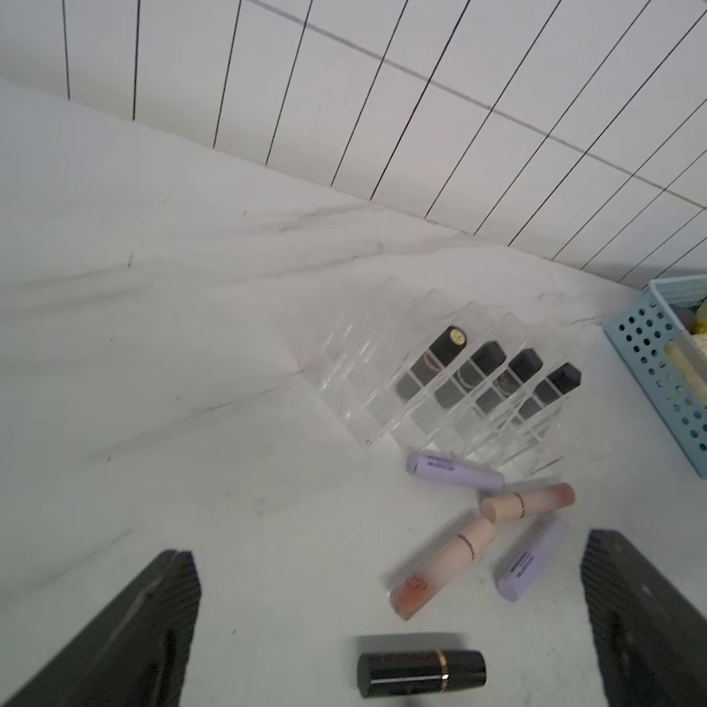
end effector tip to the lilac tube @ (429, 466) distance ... 26 cm
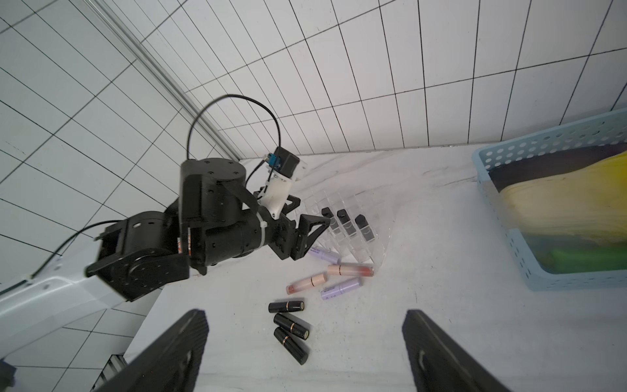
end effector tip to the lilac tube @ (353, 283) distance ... 36 cm
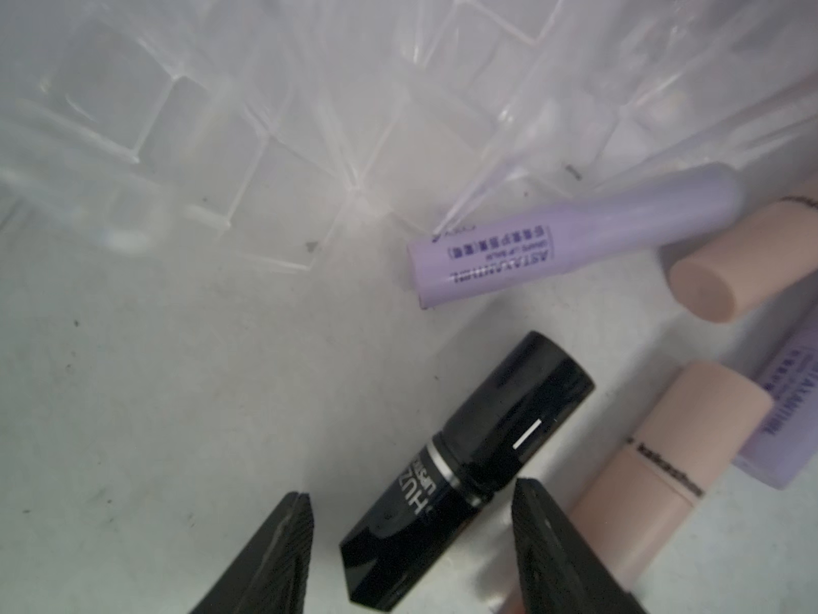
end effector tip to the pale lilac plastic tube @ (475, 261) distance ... 7 cm
